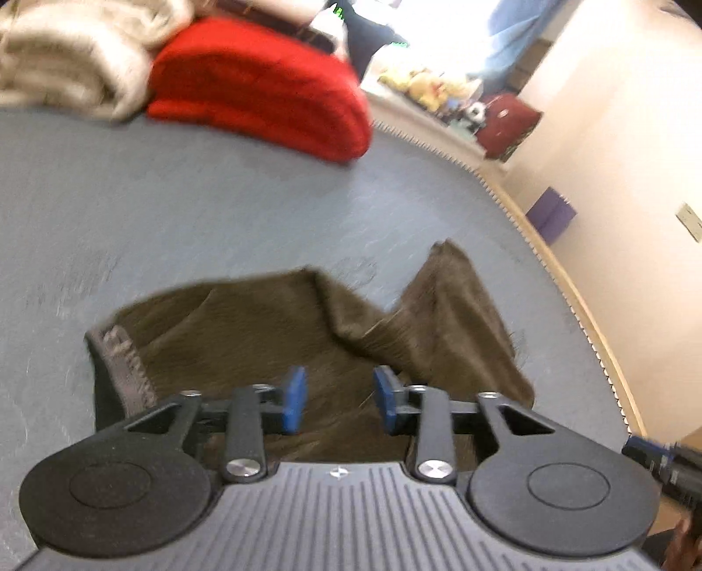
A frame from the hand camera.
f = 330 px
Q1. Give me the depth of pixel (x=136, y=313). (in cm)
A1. Around 32.1 centimetres.

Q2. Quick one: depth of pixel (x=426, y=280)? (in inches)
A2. 25.6 inches from the camera.

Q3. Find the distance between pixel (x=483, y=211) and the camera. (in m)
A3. Looks like 1.216 metres.

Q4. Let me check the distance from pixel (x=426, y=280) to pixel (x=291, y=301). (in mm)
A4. Estimated: 302 millimetres.

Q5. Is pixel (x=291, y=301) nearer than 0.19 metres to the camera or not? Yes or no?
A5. no

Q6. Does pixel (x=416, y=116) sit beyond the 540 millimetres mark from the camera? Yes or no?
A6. yes

